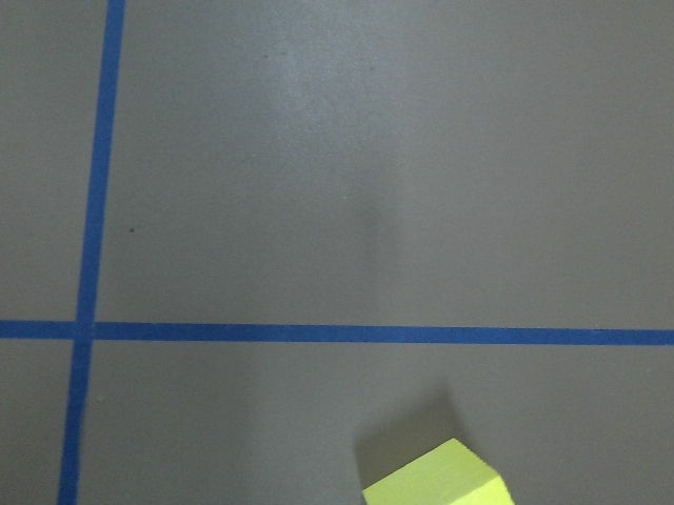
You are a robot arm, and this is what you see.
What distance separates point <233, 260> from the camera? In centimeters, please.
~27.4 centimeters.
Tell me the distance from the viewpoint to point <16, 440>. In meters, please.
~0.251 meters.
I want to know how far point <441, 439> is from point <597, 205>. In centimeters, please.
~17.8 centimeters.
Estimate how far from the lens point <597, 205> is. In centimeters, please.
~31.3 centimeters.
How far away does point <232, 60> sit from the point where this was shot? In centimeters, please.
~28.2 centimeters.
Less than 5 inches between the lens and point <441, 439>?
No.
